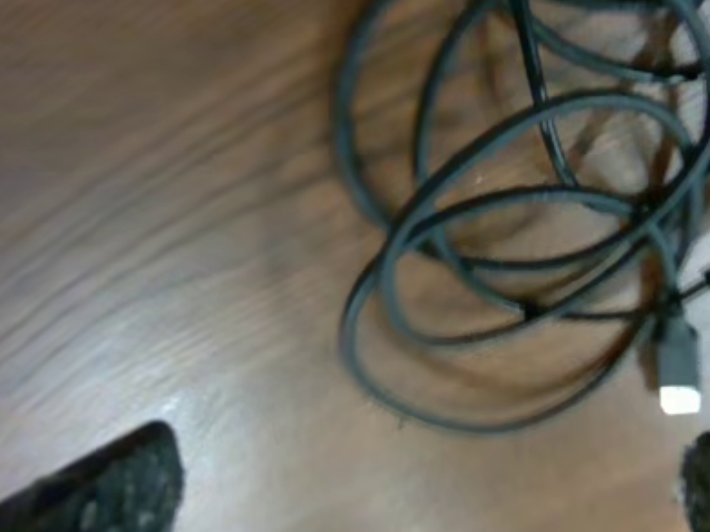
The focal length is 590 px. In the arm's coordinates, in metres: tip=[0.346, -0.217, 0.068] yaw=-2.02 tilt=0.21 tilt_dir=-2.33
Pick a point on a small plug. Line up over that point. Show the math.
Small plug: pixel (676, 340)
Spot straight below the gripper: (390, 252)
Error right in the image ≈ 0.099 m
Error up in the image ≈ -0.050 m
Image right, in the arm's axes = (cos(yaw), sin(yaw)) = (cos(-2.02), sin(-2.02)) = (-0.434, -0.901)
Image up, in the arm's axes = (-sin(yaw), cos(yaw)) = (0.901, -0.434)
Move = error right × image right + error up × image up = 0.099 × (-0.434, -0.901) + (-0.050) × (0.901, -0.434) = (-0.088, -0.067) m
Goal = tip + move = (0.346, -0.217) + (-0.088, -0.067) = (0.258, -0.284) m
Length of the move = √((-0.088)² + (-0.067)²) = 0.111 m
Lined up before the move (within 0.02 m)? 0.111 ≥ 0.02, so no
